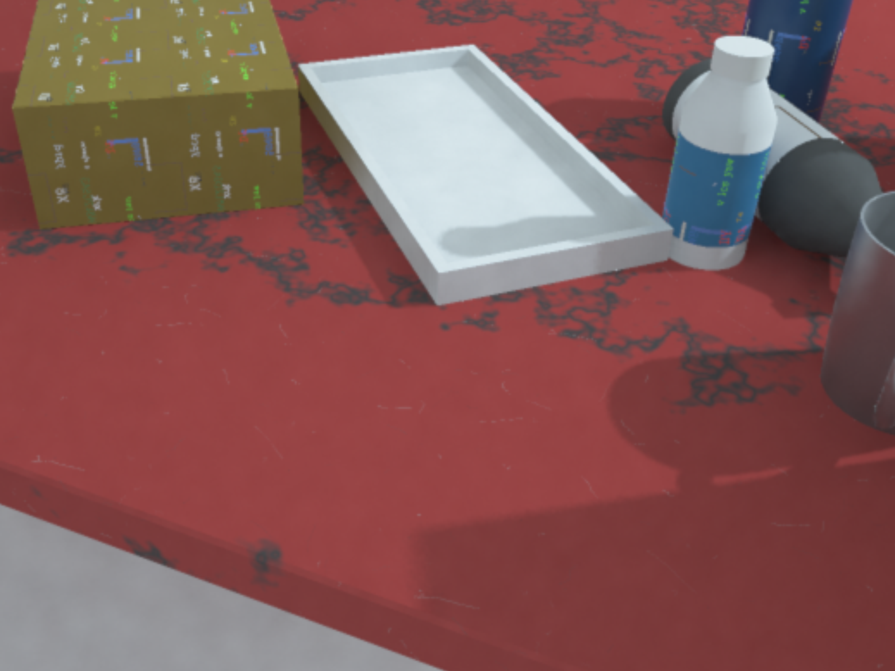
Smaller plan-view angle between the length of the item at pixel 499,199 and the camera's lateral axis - 69 deg
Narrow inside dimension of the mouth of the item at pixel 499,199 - 12.8 cm
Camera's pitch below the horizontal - 37 deg
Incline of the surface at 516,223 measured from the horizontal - 0 deg
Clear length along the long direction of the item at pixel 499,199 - 27.9 cm
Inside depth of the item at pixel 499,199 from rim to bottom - 1.4 cm
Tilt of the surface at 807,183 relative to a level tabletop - 54 deg
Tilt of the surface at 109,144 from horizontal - 90 deg
